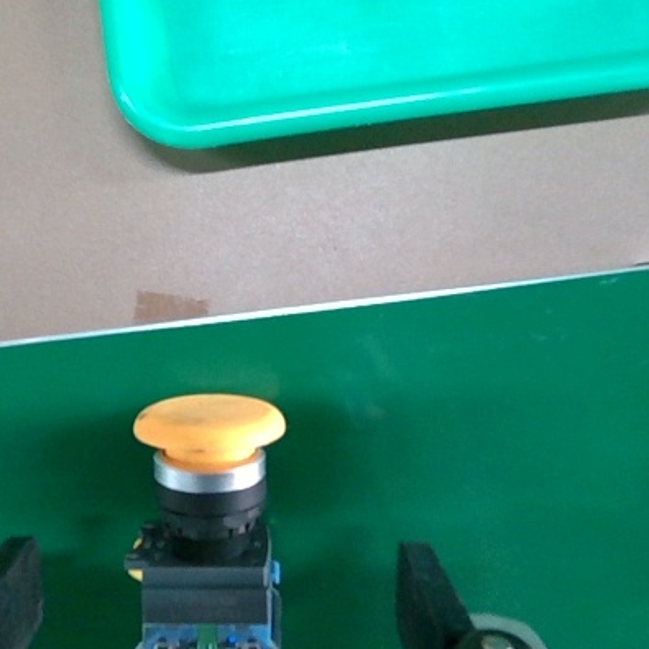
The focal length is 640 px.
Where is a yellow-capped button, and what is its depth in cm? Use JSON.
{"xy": [214, 432], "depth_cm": 15.2}
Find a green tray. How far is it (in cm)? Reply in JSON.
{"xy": [247, 35], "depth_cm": 25.2}
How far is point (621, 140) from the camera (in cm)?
25.1
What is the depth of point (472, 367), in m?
0.184
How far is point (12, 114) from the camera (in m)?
0.254
